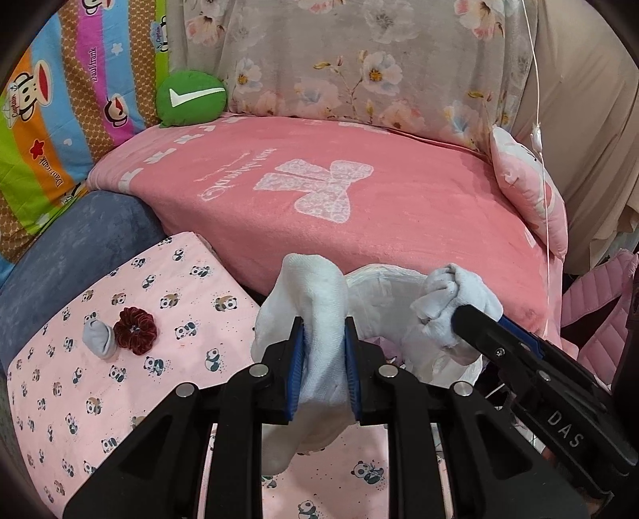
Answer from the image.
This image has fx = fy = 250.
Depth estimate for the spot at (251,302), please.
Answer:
35.1 centimeters
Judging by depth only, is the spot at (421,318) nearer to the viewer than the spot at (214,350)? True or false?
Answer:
true
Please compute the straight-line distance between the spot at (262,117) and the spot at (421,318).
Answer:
108.5 centimeters
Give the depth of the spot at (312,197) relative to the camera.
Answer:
47.0 centimeters
